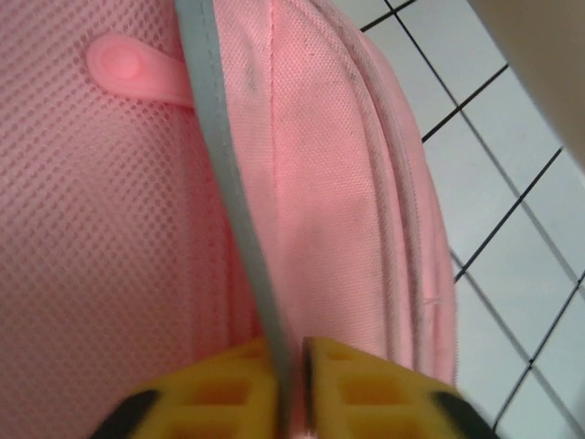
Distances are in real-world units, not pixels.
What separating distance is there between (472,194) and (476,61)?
13.3 cm

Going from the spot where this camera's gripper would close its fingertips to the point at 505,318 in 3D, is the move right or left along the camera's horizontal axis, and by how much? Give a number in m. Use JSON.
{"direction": "right", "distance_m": 0.175}

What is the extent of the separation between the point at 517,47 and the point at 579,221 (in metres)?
0.185

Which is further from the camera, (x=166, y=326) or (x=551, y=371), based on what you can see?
(x=551, y=371)

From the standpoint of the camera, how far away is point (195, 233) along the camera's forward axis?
0.327 feet

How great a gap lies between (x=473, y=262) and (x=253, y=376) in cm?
27.0

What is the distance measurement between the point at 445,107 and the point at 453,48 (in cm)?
6.5

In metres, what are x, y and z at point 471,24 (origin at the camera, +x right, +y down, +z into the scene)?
(0.172, -0.188, 0.342)

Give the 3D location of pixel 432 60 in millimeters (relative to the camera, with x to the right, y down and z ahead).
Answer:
(124, -141, 314)

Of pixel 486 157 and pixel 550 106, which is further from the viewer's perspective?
pixel 550 106

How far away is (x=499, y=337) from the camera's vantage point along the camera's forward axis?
28.8 cm

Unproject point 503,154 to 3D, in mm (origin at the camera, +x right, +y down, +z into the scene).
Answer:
(194, -62, 328)

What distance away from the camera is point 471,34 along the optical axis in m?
0.339

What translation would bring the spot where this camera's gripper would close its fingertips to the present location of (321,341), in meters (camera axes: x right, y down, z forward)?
(0.006, -0.006, -0.009)

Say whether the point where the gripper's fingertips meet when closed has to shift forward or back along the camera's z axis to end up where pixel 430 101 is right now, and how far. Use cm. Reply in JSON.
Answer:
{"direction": "forward", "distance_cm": 21.1}

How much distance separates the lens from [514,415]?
0.280 meters

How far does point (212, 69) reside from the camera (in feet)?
0.262

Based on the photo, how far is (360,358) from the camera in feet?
0.252

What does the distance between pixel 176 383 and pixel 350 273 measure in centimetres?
6.4

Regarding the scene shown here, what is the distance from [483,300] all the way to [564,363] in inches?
4.07

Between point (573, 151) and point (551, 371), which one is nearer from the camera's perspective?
point (551, 371)

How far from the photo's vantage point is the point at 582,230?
0.352 meters

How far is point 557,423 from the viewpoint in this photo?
29.6 cm

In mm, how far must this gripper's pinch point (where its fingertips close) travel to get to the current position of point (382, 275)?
41

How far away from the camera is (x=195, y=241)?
10.0 cm

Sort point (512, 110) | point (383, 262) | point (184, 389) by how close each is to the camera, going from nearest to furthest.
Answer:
point (184, 389)
point (383, 262)
point (512, 110)

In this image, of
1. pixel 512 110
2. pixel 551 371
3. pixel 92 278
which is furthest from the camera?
pixel 512 110
